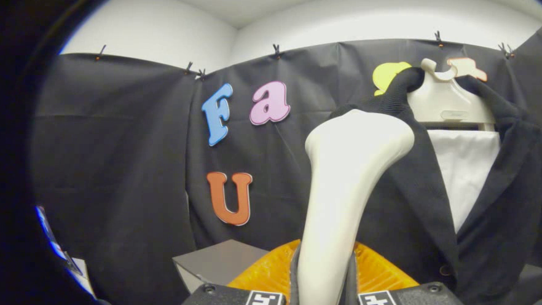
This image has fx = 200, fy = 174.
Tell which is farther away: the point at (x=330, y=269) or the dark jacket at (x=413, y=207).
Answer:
The dark jacket at (x=413, y=207)
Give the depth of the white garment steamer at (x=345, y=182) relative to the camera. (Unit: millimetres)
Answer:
115 millimetres
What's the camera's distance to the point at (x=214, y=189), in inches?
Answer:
39.0 inches
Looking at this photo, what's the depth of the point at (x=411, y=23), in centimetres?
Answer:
59.1 centimetres
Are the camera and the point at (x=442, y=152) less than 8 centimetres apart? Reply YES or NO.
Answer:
NO
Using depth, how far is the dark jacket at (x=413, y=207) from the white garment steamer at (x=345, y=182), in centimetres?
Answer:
14.3 centimetres
